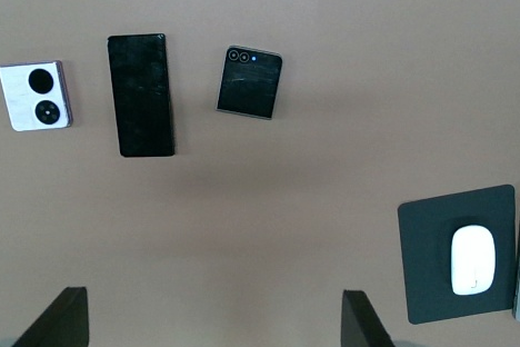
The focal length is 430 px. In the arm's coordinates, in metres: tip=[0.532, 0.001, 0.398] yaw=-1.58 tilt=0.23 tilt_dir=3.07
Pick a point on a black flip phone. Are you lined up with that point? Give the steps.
Black flip phone: pixel (137, 56)
Spot straight below the gripper: (239, 87)
Gap right in the picture ~ -0.125 m
Gap up in the picture ~ 0.042 m
Picture right, in the arm's axes = (cos(yaw), sin(yaw)) = (cos(-1.58), sin(-1.58)) = (-0.009, -1.000)
Picture up, in the arm's axes = (-sin(yaw), cos(yaw)) = (1.000, -0.009)
Move = gap right * picture right + gap up * picture up = -0.125 * (-0.009, -1.000) + 0.042 * (1.000, -0.009) = (0.043, 0.125) m
Target = tip + move = (0.532, 0.001) + (0.043, 0.125) = (0.575, 0.126) m
Distance to move = sqrt(0.043**2 + 0.125**2) = 0.132 m
Lined up (within 0.02 m)? 0.132 >= 0.02, so no
